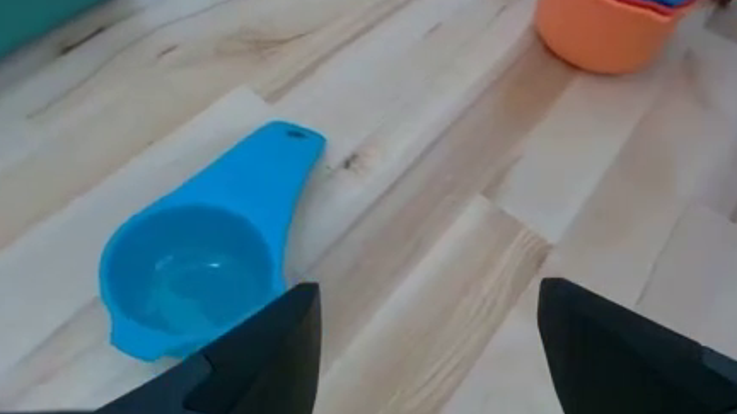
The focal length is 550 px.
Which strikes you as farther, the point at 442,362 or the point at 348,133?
the point at 348,133

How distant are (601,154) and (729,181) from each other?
72 millimetres

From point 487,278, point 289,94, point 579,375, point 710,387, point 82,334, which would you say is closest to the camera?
point 710,387

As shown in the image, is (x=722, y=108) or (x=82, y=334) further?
(x=722, y=108)

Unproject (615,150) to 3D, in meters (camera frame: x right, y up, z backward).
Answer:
(0.134, 0.031, -0.297)

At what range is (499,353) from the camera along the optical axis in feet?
0.739

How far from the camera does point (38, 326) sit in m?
0.210

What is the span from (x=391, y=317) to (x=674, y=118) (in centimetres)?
21.5

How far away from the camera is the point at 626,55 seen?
0.310 meters

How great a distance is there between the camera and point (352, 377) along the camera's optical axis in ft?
0.699

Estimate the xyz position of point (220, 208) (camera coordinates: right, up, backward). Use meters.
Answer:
(-0.056, -0.001, -0.211)

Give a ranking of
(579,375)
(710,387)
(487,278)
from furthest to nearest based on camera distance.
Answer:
(487,278)
(579,375)
(710,387)

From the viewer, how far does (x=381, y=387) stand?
212 mm

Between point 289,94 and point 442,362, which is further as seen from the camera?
point 289,94

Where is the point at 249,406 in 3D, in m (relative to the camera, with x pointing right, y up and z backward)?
(-0.014, -0.024, -0.065)

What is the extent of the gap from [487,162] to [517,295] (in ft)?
0.242

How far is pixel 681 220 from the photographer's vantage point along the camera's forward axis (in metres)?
0.276

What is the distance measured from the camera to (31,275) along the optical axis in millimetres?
221

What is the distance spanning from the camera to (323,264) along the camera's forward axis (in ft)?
0.779

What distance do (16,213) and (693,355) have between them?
9.95 inches

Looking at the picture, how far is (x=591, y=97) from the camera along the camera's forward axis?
31.9 cm

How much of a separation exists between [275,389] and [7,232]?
207 millimetres

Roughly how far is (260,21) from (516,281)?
0.675 feet
